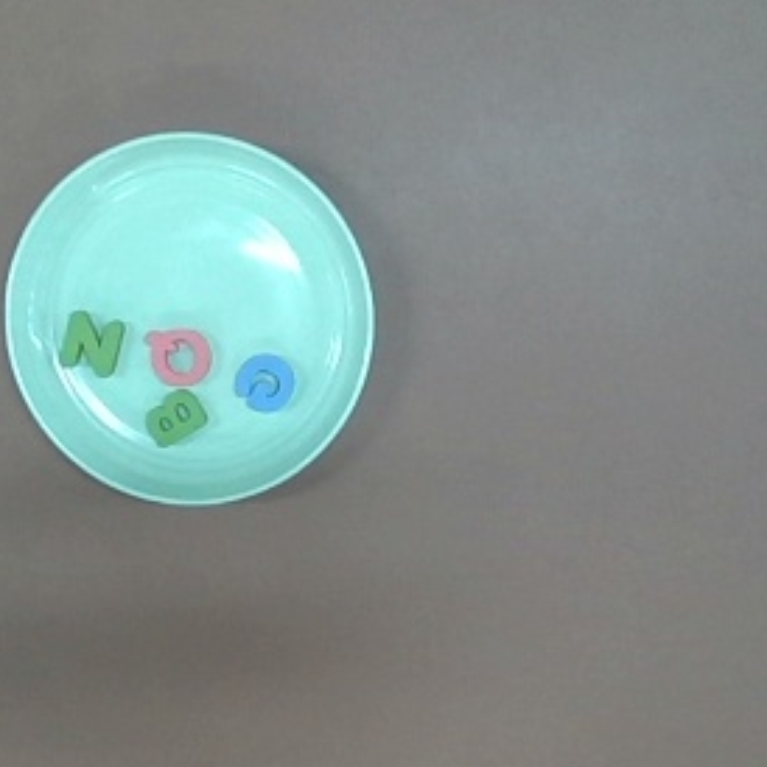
Question: What does the plate located at [191, 306] measure across?
Answer: Roughly 198 millimetres.

